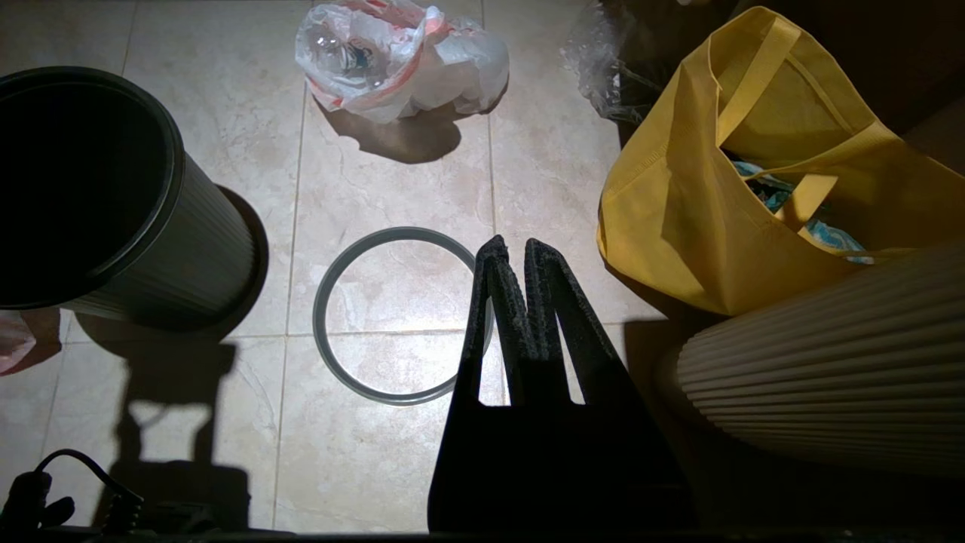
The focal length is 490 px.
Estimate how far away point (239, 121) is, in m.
0.92
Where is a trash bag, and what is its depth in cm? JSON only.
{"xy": [393, 61], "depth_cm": 62.6}
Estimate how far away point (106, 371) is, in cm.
73.5
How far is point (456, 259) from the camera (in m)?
0.85
